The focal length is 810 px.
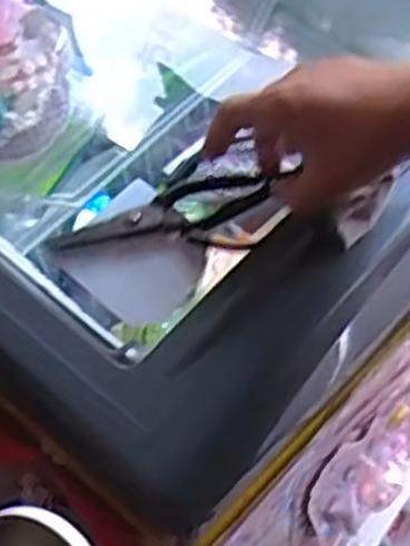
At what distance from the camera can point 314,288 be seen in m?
0.512

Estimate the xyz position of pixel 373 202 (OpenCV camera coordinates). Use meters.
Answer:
(0.101, -0.042, 0.495)

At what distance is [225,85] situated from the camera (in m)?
0.916

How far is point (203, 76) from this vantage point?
924 mm

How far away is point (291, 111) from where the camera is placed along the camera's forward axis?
17.80 inches

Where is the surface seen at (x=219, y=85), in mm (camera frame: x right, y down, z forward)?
(16, -207, 917)

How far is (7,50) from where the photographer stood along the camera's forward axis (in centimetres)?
50.7

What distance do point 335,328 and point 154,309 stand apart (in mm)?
119

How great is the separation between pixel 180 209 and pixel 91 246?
2.49 inches

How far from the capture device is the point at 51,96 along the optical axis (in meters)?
0.531

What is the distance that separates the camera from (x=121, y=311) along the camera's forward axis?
51.2cm

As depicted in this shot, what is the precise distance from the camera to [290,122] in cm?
45.8

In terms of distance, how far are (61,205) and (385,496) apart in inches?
15.73

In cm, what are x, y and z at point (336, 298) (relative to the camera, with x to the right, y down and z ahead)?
(8.3, 1.7, 51.6)

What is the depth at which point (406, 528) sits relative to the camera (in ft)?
3.310

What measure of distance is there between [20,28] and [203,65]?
0.429 m
